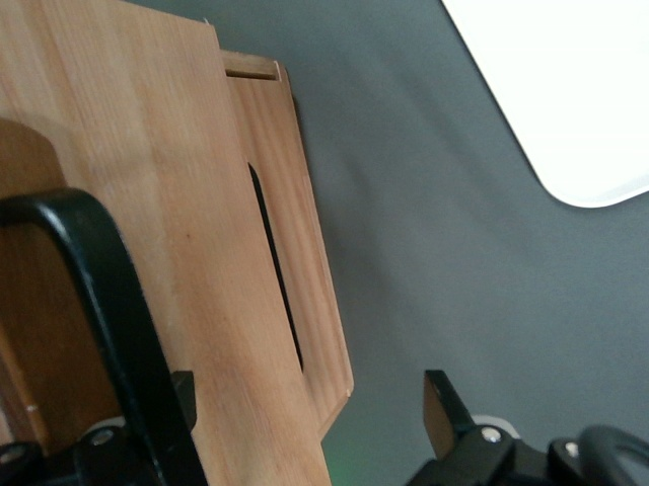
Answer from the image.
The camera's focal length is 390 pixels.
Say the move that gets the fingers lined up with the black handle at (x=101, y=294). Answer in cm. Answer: 4.4 cm to the left, 4.9 cm up
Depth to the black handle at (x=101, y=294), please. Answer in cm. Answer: roughly 9.3 cm
